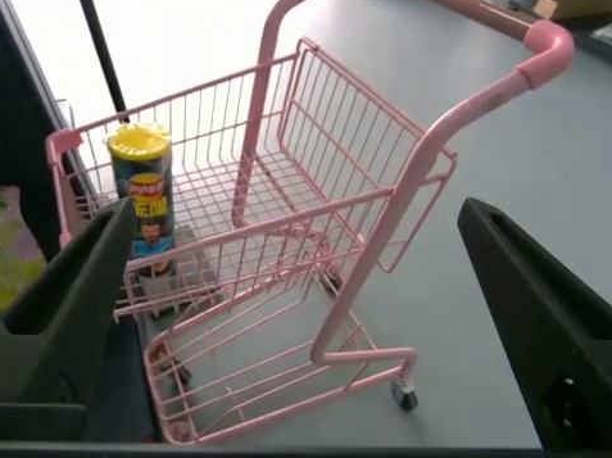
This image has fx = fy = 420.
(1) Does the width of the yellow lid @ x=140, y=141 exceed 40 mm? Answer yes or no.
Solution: yes
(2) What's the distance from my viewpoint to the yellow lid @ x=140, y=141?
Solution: 45.5 cm.
